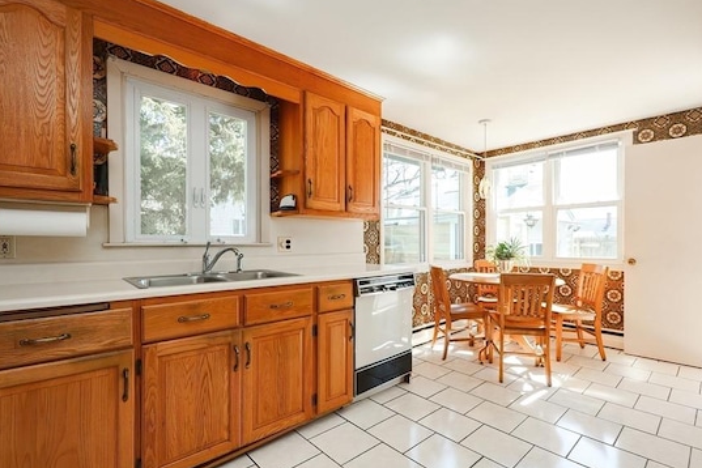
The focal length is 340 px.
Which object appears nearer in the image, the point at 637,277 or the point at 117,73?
the point at 117,73

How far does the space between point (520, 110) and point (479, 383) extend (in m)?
2.65

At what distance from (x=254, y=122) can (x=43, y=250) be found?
155cm

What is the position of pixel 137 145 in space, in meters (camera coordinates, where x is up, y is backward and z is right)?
(0.54, -2.24, -1.30)

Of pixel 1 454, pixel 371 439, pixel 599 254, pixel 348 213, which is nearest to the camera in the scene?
pixel 1 454

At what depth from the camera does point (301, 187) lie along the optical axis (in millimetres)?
2584

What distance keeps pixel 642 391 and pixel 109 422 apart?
3460 mm

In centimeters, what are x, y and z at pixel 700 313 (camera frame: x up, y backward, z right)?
(-72, -290, 318)

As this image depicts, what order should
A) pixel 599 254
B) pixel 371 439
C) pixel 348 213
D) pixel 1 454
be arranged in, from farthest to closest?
pixel 599 254, pixel 348 213, pixel 371 439, pixel 1 454

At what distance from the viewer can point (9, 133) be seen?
63.1 inches

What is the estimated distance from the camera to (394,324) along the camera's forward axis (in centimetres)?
264

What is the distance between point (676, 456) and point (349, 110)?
10.1 ft

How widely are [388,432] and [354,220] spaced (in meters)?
1.76

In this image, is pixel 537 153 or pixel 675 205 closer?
pixel 675 205

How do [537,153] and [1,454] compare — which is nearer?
[1,454]

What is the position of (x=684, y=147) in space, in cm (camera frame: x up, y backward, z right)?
(81, -306, 312)

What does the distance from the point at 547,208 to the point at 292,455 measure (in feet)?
13.3

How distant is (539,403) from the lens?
2356 mm

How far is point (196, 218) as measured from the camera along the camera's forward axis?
2453 mm

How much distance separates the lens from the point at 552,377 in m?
2.80

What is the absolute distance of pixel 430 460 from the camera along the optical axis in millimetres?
1770

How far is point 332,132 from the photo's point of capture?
2758mm

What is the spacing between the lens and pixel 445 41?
7.52ft
